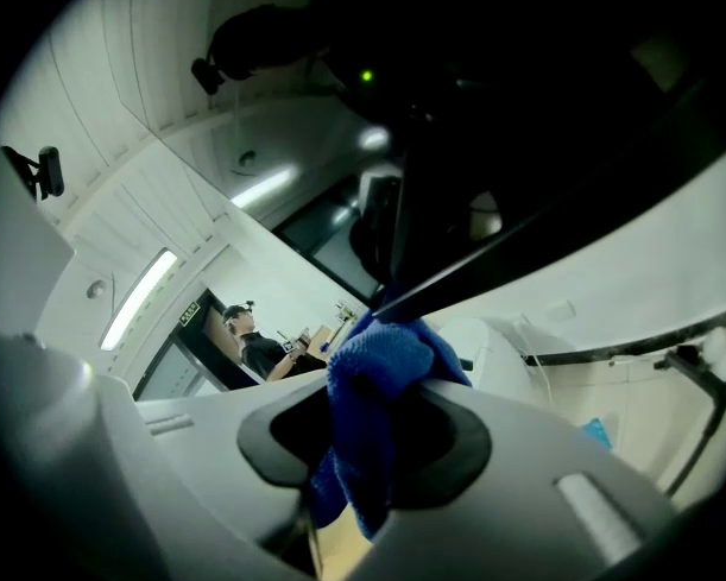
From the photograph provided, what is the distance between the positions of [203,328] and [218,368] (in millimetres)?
643

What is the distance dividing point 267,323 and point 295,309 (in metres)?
0.392

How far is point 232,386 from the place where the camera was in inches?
80.54

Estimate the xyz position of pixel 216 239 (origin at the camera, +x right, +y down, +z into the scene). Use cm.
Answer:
(-202.4, -69.0, 205.4)

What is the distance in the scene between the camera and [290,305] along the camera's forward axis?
2246mm

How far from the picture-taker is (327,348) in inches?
66.44

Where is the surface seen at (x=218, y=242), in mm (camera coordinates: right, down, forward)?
(-1994, -638, 2054)

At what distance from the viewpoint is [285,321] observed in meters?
2.194

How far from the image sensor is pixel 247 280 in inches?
84.72

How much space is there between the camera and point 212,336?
222.7cm

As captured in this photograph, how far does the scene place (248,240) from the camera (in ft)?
6.830

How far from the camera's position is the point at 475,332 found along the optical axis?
0.657 metres

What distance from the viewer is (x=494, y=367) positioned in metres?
0.550

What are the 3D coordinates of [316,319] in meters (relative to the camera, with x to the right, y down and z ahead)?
(-0.606, 0.374, 2.308)
